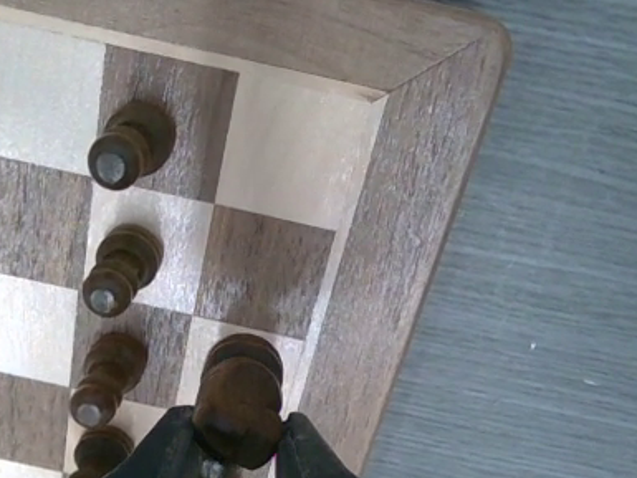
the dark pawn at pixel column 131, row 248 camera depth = 17.0 centimeters
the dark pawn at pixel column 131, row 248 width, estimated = 1.4 centimeters
